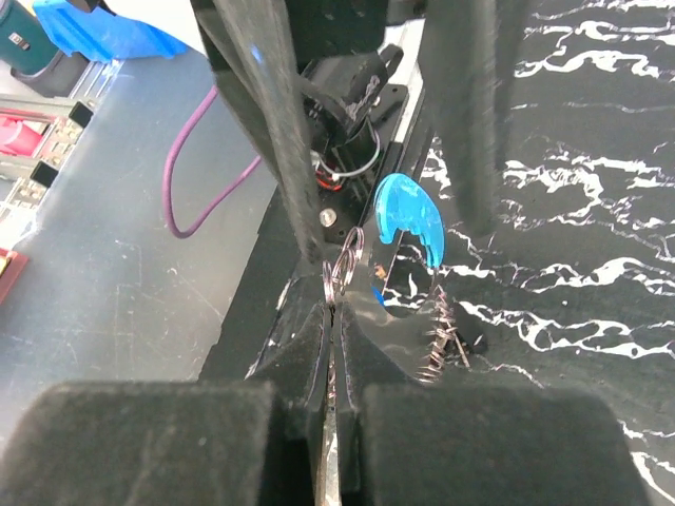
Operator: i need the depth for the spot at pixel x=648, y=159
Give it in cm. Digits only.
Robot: 35.2
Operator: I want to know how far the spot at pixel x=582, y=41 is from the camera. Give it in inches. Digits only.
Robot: 16.4
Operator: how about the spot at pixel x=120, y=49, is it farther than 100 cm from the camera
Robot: Nope
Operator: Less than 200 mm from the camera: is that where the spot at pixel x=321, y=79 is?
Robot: Nope
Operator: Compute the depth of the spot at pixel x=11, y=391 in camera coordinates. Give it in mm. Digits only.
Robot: 478
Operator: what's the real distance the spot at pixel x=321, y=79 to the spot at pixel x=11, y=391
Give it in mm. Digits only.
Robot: 498
